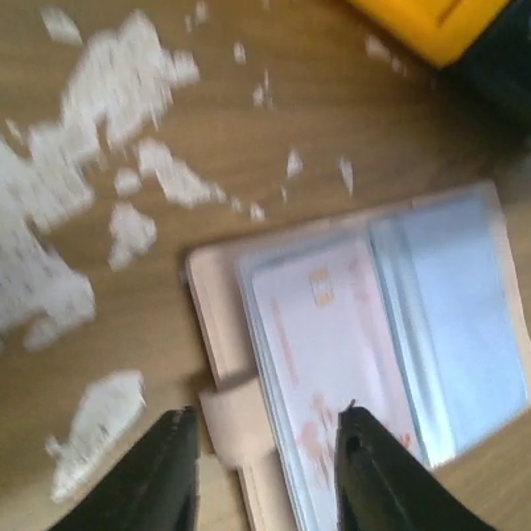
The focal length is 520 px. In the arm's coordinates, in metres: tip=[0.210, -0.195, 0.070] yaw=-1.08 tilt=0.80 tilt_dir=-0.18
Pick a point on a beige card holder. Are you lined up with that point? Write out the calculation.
Beige card holder: at (233, 408)
Spot straight below the gripper: (147, 406)
Offset right in the image: about 0.024 m
Offset up in the image: about -0.002 m
Image right, in the arm's axes = (cos(yaw), sin(yaw)) = (cos(-1.08), sin(-1.08)) = (0.471, -0.882)
Image up, in the arm's axes = (-sin(yaw), cos(yaw)) = (0.882, 0.471)
Move = offset right * image right + offset up * image up = 0.024 * (0.471, -0.882) + (-0.002) * (0.882, 0.471) = (0.010, -0.022) m
Target = tip + move = (0.210, -0.195) + (0.010, -0.022) = (0.220, -0.217) m
Distance to move = sqrt(0.010^2 + (-0.022)^2) = 0.024 m
Lined up (within 0.02 m)? 0.024 >= 0.02, so no
